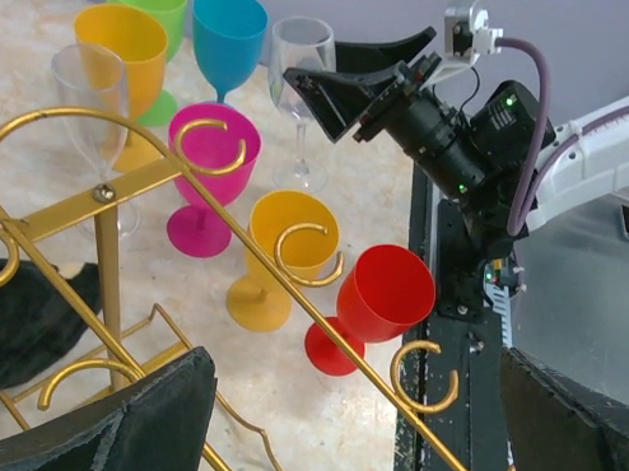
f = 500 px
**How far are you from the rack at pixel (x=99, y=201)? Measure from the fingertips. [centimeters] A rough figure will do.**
14

